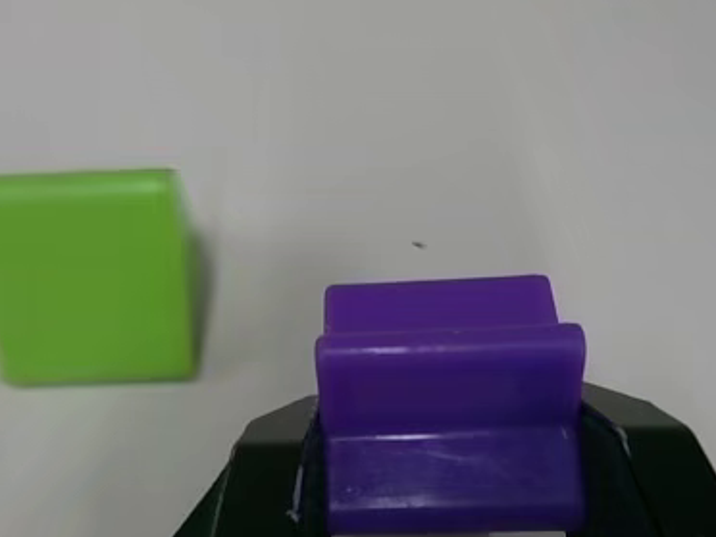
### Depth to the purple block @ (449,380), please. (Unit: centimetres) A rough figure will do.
8 cm

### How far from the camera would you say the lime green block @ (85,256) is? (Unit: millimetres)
119 mm

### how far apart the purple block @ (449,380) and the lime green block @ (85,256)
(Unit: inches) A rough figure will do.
3 in

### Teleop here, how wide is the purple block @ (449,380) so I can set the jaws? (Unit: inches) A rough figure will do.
1 in

